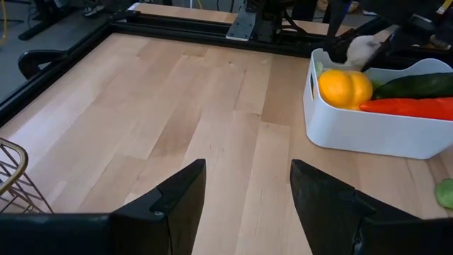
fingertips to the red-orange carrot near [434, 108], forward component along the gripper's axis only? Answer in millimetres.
161 millimetres more.
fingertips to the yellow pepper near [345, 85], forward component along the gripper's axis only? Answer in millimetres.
185 millimetres more.
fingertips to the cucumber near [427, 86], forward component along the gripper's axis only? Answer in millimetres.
186 millimetres more.
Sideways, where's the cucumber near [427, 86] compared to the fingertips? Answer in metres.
That's 0.234 metres right.
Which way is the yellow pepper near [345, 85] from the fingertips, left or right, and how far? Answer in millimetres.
132 millimetres right or so.
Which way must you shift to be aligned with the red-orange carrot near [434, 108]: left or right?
Going by the photo, right.
